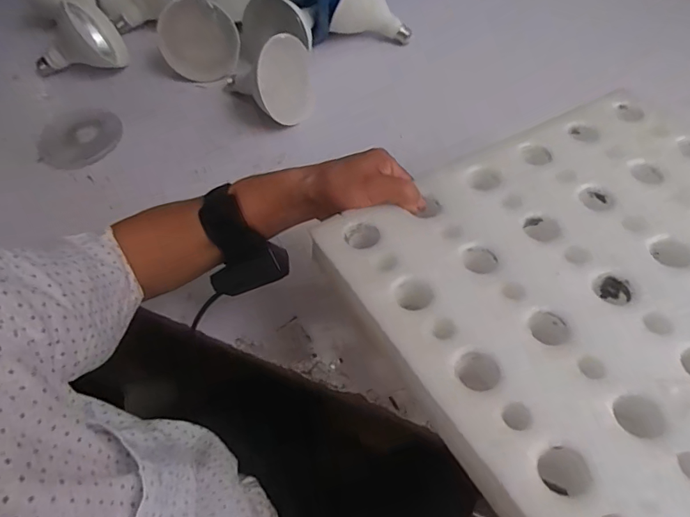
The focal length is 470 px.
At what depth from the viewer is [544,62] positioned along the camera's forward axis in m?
0.974

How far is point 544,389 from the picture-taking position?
28.7 centimetres

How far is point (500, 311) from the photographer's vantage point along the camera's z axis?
32.5cm

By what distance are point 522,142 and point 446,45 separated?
0.571 meters

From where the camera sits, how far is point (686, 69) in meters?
0.910

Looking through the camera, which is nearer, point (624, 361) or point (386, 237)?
point (624, 361)

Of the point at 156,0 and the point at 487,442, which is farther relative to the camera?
the point at 156,0

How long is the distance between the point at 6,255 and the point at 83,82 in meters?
0.576

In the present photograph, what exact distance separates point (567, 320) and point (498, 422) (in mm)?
94

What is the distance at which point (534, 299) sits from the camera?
1.087 feet

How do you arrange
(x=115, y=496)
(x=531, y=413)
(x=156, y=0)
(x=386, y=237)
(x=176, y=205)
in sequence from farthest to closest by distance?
(x=156, y=0)
(x=176, y=205)
(x=386, y=237)
(x=531, y=413)
(x=115, y=496)

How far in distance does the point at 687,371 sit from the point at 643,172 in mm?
196

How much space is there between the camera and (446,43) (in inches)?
36.30

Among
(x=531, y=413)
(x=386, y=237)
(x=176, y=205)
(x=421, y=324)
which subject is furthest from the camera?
(x=176, y=205)

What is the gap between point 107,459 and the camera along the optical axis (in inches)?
10.73

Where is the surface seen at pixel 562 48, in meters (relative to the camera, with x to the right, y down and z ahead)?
(0.445, -0.430, 0.968)

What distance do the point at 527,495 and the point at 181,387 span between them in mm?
455

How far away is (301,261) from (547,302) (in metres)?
0.305

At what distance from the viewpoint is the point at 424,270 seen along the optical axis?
35.2 centimetres

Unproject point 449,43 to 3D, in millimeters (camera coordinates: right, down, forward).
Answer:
(204, -421, 922)

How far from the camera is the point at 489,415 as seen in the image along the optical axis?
0.278 metres

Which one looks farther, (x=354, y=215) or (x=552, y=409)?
(x=354, y=215)

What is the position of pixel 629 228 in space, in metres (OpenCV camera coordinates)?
(0.226, -0.024, 0.374)
